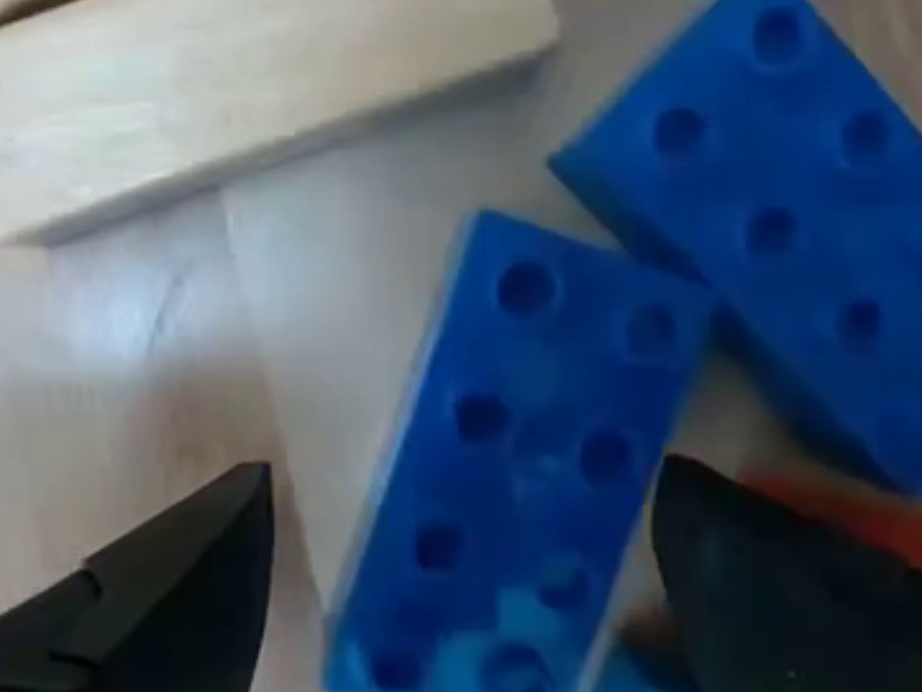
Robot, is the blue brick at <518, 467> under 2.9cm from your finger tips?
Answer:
Yes
